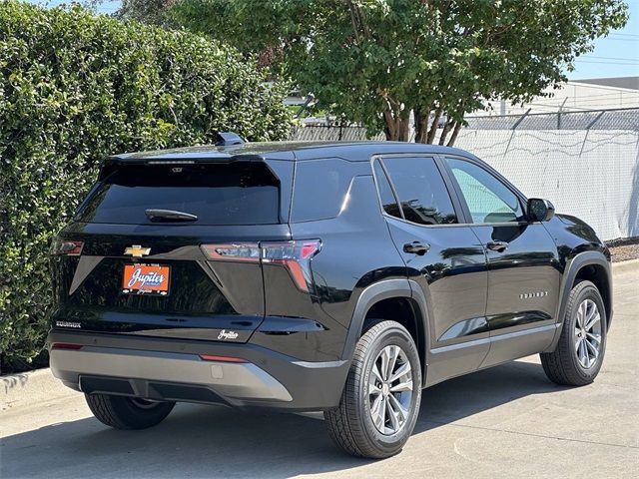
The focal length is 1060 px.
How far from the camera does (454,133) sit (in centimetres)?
1433

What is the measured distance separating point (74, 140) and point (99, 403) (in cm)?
237

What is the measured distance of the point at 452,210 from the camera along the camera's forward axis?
275 inches

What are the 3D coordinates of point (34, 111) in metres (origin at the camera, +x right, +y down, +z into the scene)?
(-2.10, -0.95, 7.82)

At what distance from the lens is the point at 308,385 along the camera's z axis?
221 inches

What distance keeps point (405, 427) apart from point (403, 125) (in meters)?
8.31

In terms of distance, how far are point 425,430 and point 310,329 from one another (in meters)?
1.61

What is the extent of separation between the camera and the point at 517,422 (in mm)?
6980

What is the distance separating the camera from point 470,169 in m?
7.43

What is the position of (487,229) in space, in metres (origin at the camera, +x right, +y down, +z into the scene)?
(1.14, -0.07, 7.21)

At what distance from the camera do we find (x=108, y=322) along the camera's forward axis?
232 inches

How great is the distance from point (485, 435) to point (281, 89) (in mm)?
4532

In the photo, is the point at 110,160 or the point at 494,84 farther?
the point at 494,84

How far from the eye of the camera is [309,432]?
22.4 feet

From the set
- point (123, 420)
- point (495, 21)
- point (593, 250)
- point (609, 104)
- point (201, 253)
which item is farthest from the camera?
point (609, 104)

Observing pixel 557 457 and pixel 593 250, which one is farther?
pixel 593 250

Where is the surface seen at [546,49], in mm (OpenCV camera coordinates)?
(2981, -2496, 13914)

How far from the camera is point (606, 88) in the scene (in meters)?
44.0

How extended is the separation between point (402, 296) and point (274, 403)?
1.09 m

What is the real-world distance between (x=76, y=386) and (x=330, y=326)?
1.56 meters

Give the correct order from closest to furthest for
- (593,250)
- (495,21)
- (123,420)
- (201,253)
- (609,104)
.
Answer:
(201,253) < (123,420) < (593,250) < (495,21) < (609,104)

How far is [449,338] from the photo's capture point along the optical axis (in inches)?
261
